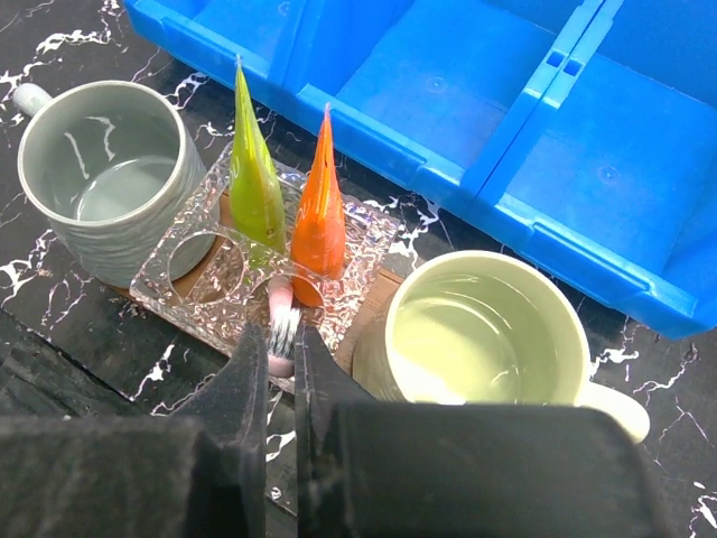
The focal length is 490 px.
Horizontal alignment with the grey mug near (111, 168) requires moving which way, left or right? left
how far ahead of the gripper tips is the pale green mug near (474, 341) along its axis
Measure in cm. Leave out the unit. 7.3
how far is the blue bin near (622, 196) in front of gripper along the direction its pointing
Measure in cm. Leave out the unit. 19.5
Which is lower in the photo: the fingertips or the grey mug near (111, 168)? the fingertips
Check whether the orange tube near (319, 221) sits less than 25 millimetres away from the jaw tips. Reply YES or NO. NO
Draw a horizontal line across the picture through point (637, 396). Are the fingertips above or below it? above
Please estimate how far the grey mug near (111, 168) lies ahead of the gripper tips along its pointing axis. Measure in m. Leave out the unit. 0.190
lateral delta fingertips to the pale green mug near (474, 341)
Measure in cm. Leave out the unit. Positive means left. -11.9
